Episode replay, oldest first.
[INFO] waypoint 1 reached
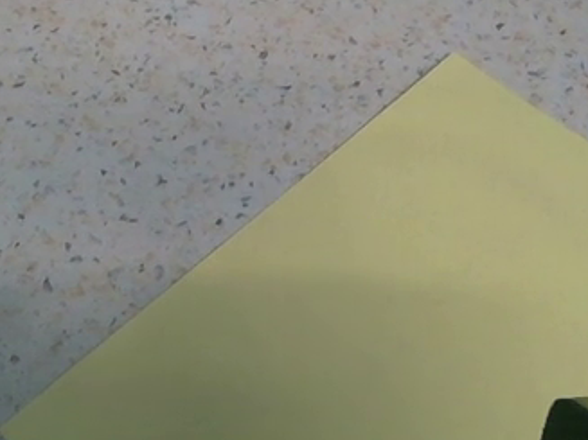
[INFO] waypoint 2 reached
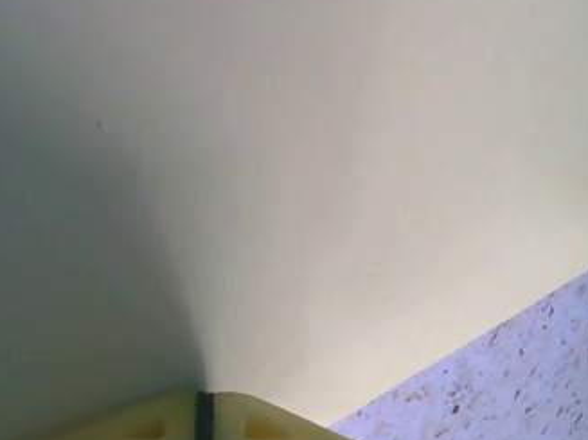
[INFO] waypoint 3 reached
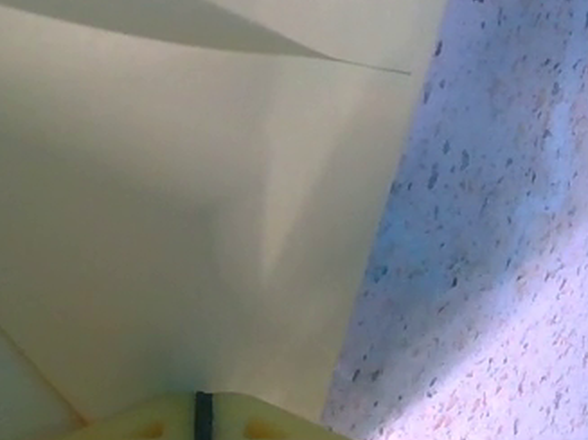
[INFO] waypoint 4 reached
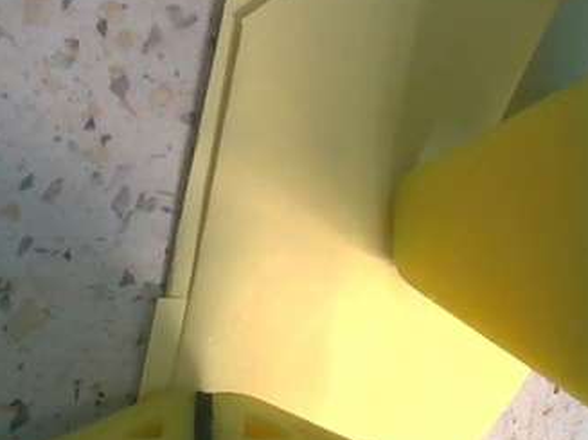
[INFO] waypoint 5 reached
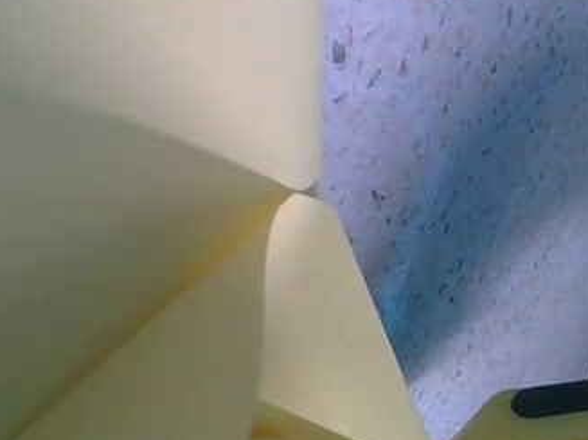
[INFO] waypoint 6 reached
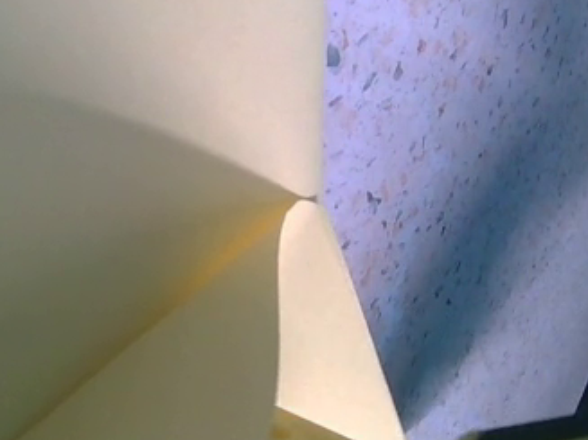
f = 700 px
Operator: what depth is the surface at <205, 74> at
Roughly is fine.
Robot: 72 millimetres
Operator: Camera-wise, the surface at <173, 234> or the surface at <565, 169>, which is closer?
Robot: The surface at <173, 234>
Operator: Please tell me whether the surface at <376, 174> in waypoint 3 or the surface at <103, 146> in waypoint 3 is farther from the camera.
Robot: The surface at <376, 174> in waypoint 3
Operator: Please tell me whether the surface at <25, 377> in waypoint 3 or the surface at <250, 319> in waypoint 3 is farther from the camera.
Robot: The surface at <250, 319> in waypoint 3
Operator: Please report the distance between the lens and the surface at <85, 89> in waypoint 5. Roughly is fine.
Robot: 59 millimetres
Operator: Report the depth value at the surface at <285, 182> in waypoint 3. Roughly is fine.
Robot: 94 millimetres
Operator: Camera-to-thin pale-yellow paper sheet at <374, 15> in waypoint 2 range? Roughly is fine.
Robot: 92 millimetres
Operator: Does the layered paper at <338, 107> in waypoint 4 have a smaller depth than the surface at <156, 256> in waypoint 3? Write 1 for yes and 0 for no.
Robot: 0
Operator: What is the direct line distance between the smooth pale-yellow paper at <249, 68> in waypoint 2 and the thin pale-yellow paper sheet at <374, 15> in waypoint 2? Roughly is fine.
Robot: 21 millimetres
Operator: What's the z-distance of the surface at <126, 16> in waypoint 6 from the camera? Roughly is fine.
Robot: 60 millimetres
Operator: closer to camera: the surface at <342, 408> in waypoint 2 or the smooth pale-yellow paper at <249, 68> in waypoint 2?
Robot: The smooth pale-yellow paper at <249, 68> in waypoint 2
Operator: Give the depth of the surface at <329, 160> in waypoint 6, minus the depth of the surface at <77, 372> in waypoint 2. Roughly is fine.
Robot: 24 millimetres
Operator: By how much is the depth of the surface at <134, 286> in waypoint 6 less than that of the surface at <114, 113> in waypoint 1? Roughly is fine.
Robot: 139 millimetres
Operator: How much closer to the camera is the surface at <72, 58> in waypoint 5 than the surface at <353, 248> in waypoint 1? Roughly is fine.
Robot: 144 millimetres
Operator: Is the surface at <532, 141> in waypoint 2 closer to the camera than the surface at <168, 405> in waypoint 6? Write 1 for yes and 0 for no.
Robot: 0
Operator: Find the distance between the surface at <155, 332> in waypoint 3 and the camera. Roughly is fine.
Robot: 85 millimetres
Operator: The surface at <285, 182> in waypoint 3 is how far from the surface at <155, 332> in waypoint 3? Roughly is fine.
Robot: 26 millimetres
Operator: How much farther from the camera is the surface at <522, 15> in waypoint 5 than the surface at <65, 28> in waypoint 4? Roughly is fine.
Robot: 74 millimetres
